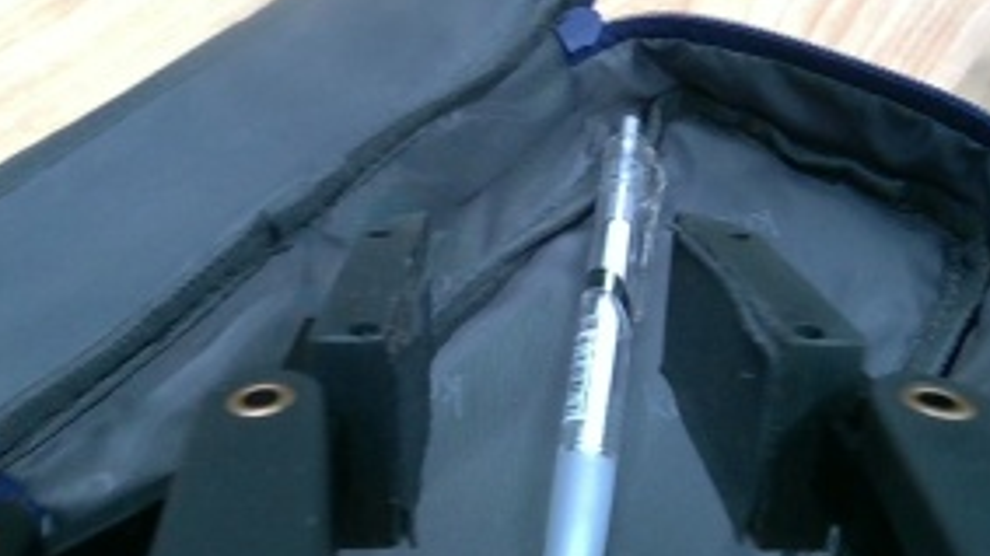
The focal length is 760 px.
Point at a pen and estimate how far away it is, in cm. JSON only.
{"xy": [627, 204], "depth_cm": 18.7}
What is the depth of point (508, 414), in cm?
16.2
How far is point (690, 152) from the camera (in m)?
0.209
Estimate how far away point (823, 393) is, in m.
0.070
